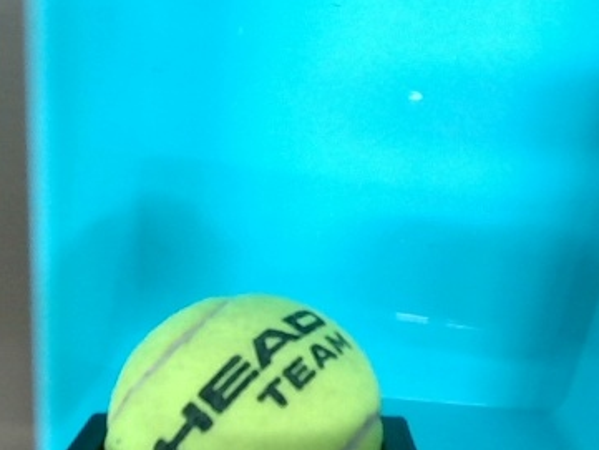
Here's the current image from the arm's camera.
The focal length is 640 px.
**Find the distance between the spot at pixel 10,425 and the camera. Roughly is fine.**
13 inches

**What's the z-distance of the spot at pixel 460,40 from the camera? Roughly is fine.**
10 inches

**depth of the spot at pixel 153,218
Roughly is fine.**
11 inches

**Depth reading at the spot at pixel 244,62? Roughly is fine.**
10 inches

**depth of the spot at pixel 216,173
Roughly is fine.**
11 inches

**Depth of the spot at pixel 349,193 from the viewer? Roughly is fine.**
11 inches

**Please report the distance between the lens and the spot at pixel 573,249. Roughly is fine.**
12 inches

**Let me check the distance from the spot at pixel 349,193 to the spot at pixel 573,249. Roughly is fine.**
4 inches

